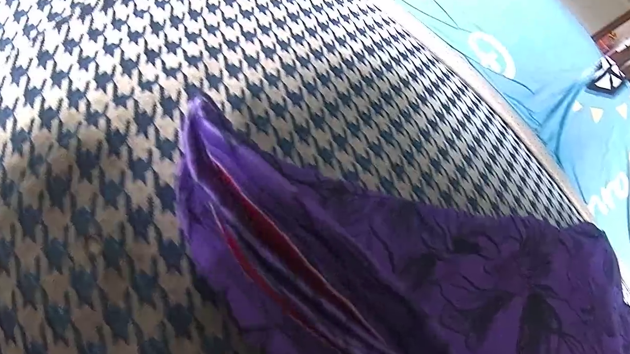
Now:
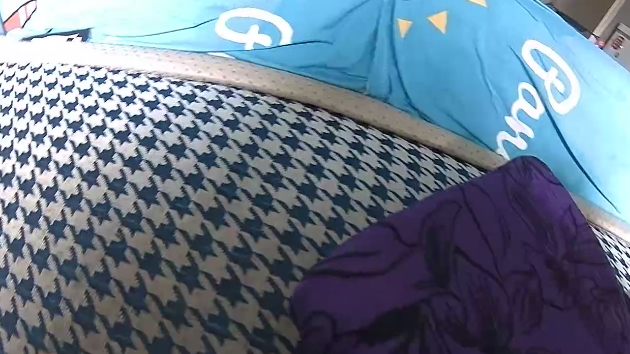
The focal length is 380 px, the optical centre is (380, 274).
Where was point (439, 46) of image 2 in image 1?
[589, 128]
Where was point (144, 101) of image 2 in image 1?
[420, 60]
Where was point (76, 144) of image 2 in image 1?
[380, 60]
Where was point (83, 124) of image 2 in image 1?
[382, 49]
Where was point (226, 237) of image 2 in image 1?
[471, 175]
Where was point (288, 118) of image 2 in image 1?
[496, 125]
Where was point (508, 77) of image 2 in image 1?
[616, 164]
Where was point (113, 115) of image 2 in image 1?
[402, 57]
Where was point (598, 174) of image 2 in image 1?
out of view
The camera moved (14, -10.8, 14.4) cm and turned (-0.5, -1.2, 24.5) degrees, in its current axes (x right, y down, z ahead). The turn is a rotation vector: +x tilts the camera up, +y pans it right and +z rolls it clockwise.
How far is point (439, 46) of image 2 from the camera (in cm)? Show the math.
In image 1: (589, 128)
Lens distortion: too large to triangulate
Depth by eye: about 30.5 cm
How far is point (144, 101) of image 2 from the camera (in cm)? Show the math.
In image 1: (420, 60)
Lens distortion: too large to triangulate
Depth by eye: about 24.3 cm
